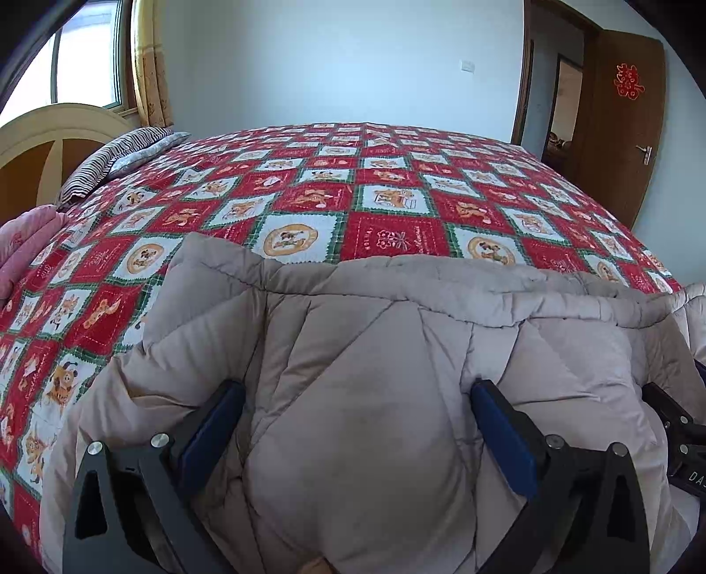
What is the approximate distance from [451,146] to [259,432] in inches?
31.27

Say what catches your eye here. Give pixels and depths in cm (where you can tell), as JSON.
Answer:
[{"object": "large beige quilted padded garment", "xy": [380, 336], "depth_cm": 9.9}, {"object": "striped pillow", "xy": [114, 158]}, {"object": "cream headboard", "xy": [54, 133]}]

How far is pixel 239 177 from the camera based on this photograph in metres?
0.407

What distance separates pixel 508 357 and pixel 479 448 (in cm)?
4.1

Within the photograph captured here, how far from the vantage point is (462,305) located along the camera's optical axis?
108 millimetres

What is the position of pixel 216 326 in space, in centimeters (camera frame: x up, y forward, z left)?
(-0.9, 9.9, 5.6)

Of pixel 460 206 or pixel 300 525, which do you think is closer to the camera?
pixel 300 525

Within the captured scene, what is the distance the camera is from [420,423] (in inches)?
3.20

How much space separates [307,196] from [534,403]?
309 millimetres

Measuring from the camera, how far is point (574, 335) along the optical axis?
3.96 inches

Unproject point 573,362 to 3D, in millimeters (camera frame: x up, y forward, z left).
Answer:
(-26, 93, -100)

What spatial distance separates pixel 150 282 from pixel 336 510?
0.852 ft

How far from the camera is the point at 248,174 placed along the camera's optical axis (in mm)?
411

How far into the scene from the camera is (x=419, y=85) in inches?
54.75

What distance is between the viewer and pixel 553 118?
7.883 ft

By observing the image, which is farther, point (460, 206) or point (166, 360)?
point (460, 206)

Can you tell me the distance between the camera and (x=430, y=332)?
10.4cm

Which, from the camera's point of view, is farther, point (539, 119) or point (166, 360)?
point (539, 119)
